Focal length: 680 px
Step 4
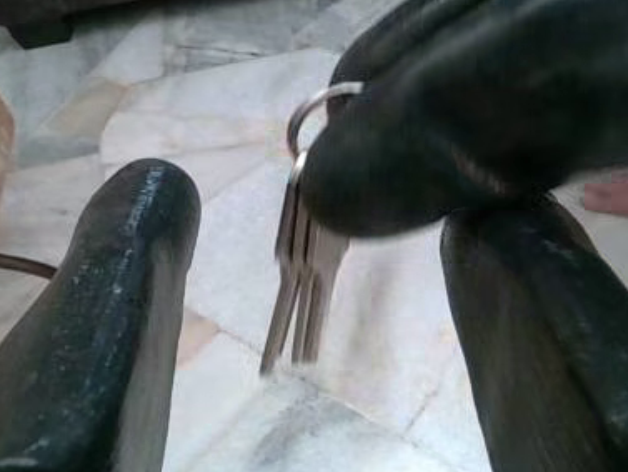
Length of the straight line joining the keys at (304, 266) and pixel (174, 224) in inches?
1 in
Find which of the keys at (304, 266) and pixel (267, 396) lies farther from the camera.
pixel (267, 396)
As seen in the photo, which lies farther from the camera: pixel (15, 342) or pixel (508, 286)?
pixel (508, 286)
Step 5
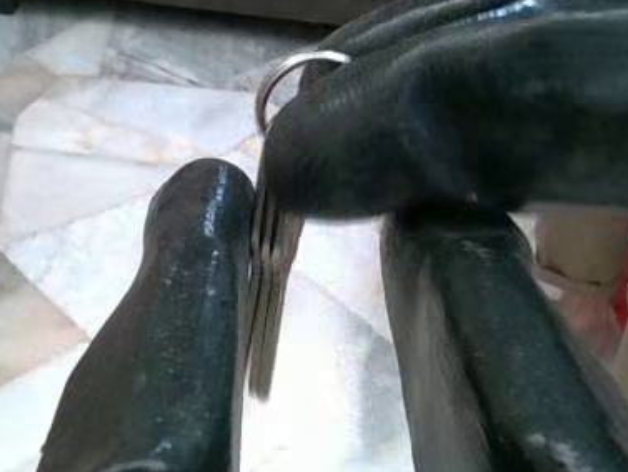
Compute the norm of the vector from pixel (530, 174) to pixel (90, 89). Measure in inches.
52 in
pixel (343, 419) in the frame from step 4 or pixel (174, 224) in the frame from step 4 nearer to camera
pixel (174, 224) in the frame from step 4
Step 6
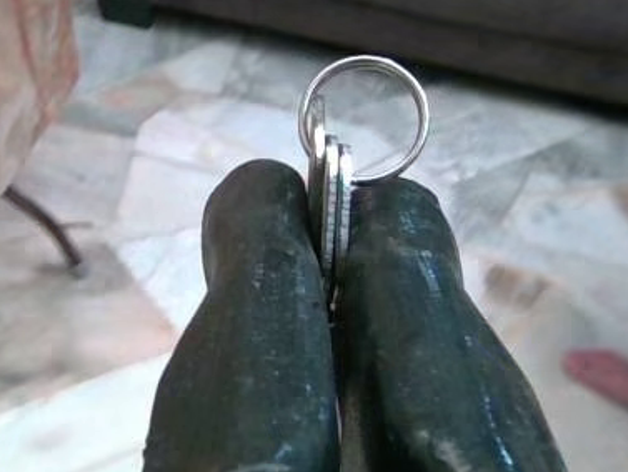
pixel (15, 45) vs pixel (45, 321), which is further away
pixel (45, 321)
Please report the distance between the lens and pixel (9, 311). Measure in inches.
37 in
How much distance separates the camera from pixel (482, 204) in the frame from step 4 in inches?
3 in
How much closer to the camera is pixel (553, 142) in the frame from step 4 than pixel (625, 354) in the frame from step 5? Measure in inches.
26 in
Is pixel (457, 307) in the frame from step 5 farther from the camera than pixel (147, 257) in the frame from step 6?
no
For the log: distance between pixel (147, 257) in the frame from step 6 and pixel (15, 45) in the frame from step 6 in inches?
16 in
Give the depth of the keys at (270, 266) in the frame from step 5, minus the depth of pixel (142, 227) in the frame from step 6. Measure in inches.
-40 in
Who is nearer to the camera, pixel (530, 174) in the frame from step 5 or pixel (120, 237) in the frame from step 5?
pixel (530, 174) in the frame from step 5
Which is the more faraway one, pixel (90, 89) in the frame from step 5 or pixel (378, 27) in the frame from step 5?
pixel (90, 89) in the frame from step 5
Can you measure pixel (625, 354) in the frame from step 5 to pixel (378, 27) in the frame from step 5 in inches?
28 in
